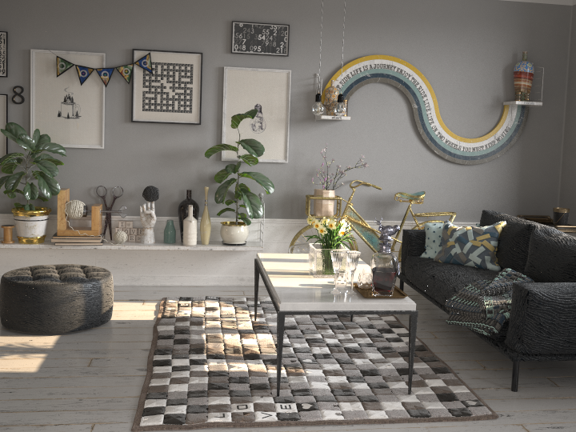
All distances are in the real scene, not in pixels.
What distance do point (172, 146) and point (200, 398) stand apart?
2.97 m

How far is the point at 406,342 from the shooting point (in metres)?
4.64

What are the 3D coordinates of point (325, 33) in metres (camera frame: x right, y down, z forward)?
(0.32, -1.59, 6.12)

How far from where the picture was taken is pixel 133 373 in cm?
398

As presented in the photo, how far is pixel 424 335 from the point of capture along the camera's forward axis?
488 cm

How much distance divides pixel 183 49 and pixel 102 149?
108 cm

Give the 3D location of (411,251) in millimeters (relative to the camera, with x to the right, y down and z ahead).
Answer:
(1014, 291, 5779)

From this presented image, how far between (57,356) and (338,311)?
69.2 inches

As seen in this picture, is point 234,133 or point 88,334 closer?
point 88,334

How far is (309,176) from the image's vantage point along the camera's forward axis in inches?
246

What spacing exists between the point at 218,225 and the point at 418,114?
6.66 ft

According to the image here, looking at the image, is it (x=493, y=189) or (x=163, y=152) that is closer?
(x=163, y=152)

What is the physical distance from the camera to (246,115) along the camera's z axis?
574cm

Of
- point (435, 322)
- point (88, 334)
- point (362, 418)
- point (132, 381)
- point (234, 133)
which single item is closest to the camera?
point (362, 418)

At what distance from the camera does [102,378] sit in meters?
3.89

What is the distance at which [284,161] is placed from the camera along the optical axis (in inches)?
243

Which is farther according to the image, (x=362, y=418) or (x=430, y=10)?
(x=430, y=10)

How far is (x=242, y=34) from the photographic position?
601 centimetres

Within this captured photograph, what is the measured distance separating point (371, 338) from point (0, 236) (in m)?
3.27

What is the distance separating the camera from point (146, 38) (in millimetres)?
5933

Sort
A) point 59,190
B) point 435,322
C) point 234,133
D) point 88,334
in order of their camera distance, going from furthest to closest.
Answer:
1. point 234,133
2. point 59,190
3. point 435,322
4. point 88,334

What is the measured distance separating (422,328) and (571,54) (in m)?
3.11

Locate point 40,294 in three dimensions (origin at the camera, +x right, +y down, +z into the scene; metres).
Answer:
(-1.57, 0.49, 4.57)
